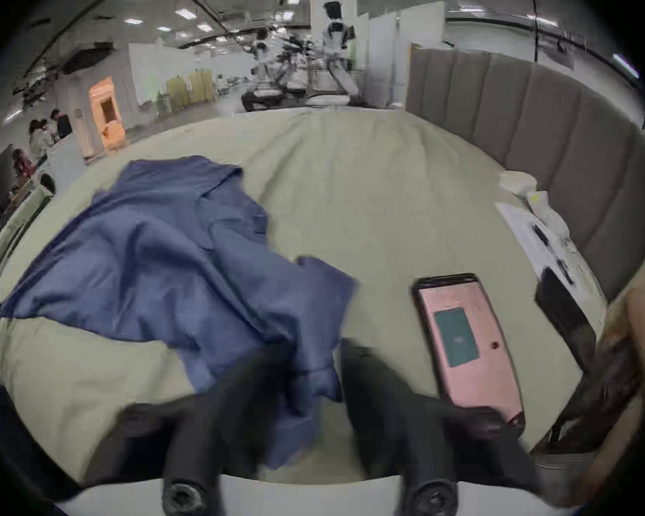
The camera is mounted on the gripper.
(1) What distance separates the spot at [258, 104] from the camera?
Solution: 271.0 cm
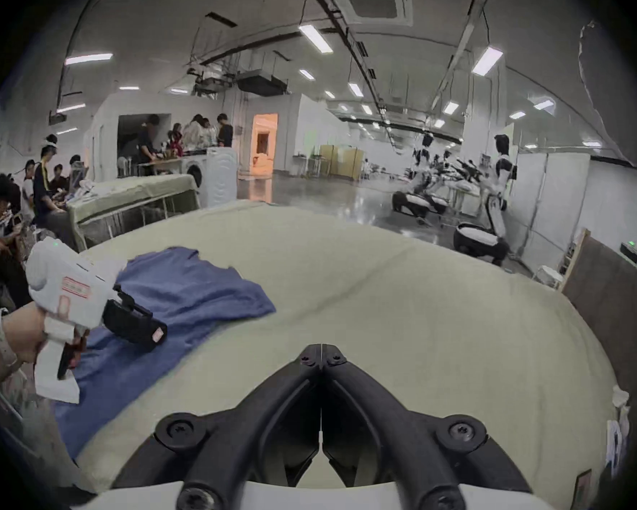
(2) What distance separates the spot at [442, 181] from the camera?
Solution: 390.9 cm
